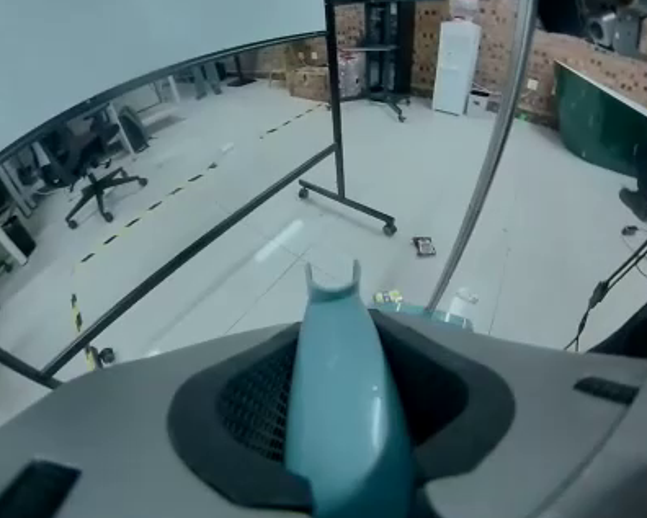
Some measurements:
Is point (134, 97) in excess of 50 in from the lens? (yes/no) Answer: yes
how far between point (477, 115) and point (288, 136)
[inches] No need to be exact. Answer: 69 in
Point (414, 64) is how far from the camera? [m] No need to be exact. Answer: 1.97 m
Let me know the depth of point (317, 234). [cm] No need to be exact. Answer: 115 cm
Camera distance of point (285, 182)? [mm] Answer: 792 mm
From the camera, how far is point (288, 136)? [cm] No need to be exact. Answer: 179 cm
